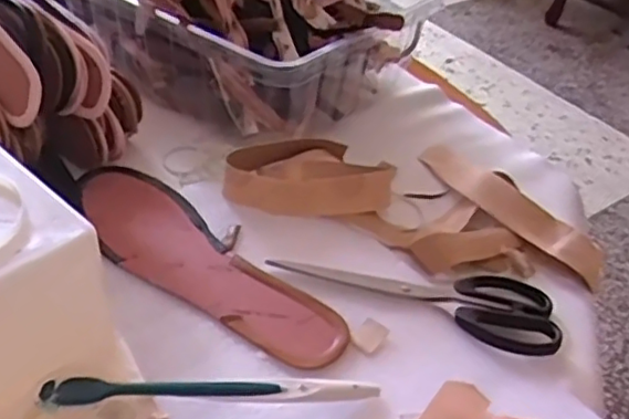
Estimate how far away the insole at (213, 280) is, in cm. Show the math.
Edges: (77, 183), (348, 345)
True size parallel to the image plane: about 22.4 cm
Apparent size = sqrt((348 - 77)^2 + (345 - 183)^2) = 316 px
Focal length: about 690 px
Distance = focal length * true size / apparent size = 690 * 22.4 / 316 = 48.9 cm
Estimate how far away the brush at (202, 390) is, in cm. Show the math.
Edges: (38, 392), (380, 392)
True size parallel to the image plane: about 18.3 cm
Apparent size = 380 - 38 = 342 px
Distance = focal length * true size / apparent size = 690 * 18.3 / 342 = 36.9 cm
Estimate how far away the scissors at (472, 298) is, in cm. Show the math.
Edges: (268, 259), (555, 354)
True size parallel to the image plane: about 21.5 cm
Apparent size = sqrt((555 - 268)^2 + (354 - 259)^2) = 302 px
Distance = focal length * true size / apparent size = 690 * 21.5 / 302 = 49.1 cm
